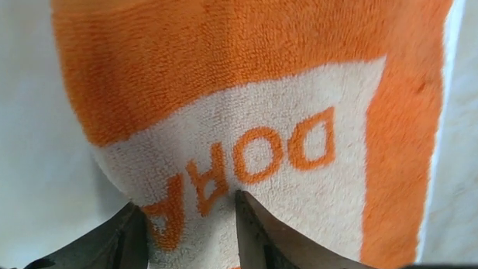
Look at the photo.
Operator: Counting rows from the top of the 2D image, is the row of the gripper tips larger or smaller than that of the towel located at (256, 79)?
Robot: Larger.
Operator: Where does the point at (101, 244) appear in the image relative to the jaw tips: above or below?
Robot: Below.
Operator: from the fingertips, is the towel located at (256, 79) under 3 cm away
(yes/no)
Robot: No.
